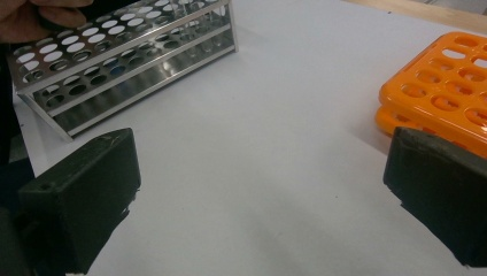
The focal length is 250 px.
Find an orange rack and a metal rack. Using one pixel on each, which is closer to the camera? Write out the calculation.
Orange rack: at (448, 86), depth ≈ 19.3 cm
Metal rack: at (125, 63), depth ≈ 28.5 cm
Compare the depths: 19.3 < 28.5
Closer to the camera: orange rack
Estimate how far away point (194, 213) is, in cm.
20.2
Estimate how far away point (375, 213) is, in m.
0.183
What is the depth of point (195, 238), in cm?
18.9
